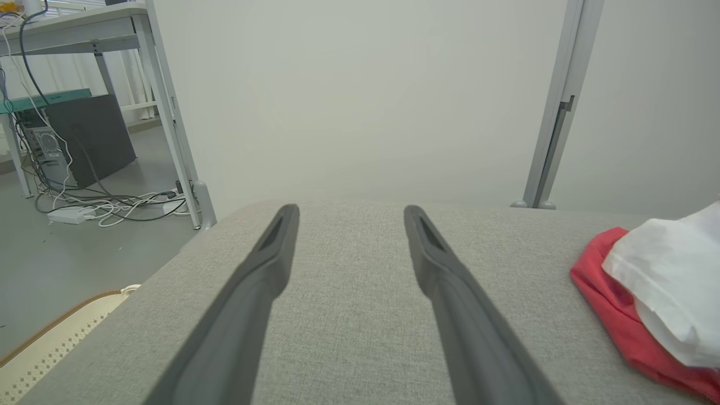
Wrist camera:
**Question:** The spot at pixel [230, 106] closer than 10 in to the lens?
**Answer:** Nope.

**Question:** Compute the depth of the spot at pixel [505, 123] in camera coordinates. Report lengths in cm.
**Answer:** Around 63.1 cm.

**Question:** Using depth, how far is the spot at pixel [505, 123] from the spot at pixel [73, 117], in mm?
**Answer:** Best guess: 1968 mm.

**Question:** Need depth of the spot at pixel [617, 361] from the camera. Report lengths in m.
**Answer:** Depth: 0.194 m.

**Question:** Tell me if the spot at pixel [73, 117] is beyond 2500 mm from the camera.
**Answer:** Nope.

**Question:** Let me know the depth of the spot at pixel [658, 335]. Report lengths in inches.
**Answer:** Looks like 7.0 in.

